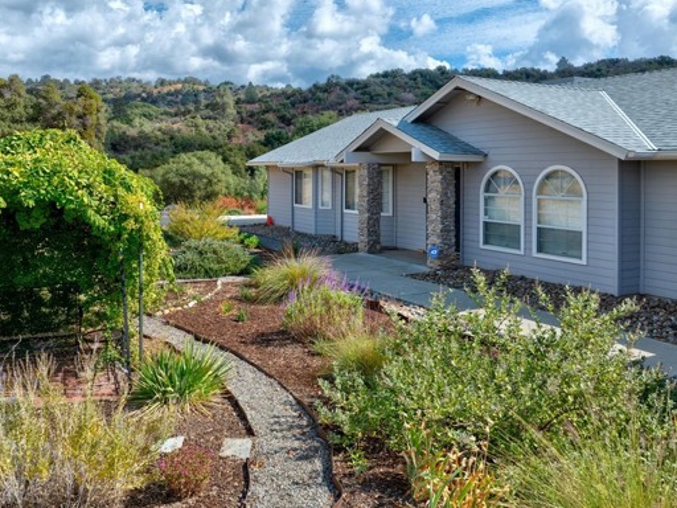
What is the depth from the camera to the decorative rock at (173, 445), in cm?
507.4
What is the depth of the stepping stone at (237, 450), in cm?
510.2
